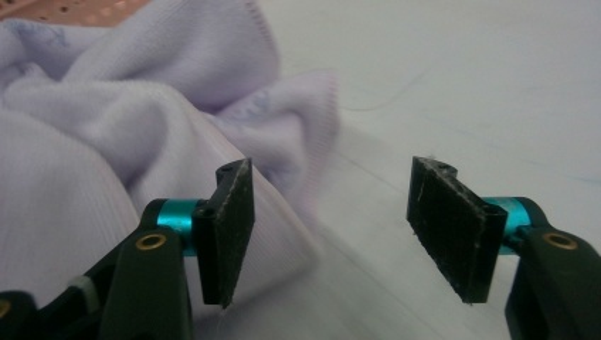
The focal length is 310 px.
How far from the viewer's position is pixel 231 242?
0.261 ft

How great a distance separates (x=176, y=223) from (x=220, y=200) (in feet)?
0.04

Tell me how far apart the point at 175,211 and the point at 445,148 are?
0.16 meters

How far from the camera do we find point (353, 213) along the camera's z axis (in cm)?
16.5

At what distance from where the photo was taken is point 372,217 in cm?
16.2

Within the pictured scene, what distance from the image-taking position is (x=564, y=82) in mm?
196

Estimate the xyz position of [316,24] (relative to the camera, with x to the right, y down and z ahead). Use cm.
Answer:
(1.6, -14.3, 30.2)

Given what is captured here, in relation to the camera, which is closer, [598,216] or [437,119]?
[598,216]

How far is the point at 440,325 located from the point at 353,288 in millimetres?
38

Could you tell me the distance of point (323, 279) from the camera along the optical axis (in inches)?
5.74

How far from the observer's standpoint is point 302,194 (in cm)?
17.0

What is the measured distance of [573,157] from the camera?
162mm

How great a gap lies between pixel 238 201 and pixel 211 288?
0.079 feet

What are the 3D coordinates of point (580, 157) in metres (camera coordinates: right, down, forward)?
(0.147, -0.006, 0.161)

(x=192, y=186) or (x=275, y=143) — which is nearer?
(x=192, y=186)

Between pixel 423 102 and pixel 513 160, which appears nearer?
pixel 513 160

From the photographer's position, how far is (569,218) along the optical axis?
14.3 cm
